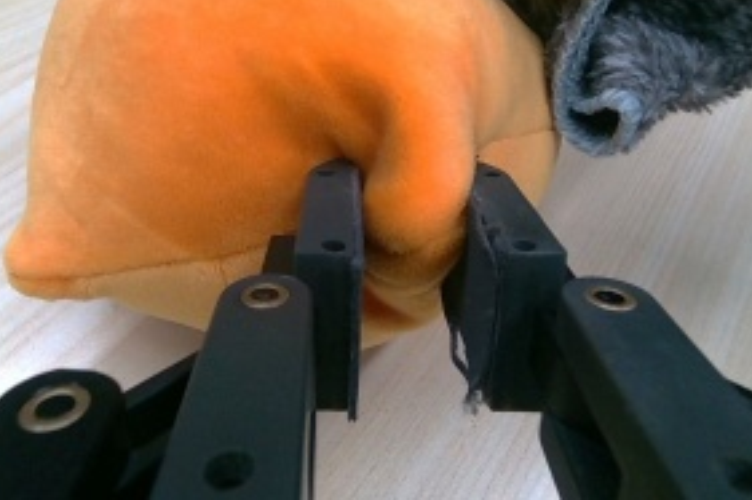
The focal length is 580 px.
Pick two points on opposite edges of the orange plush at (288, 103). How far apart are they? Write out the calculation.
True size ≈ 10.6 cm
Edge pixels: (40, 60), (554, 150)
Size in the image = sqrt((554 - 40)^2 + (150 - 60)^2) = 522 px
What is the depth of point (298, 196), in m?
0.10
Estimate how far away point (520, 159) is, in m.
0.12
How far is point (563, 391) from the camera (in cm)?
7.1
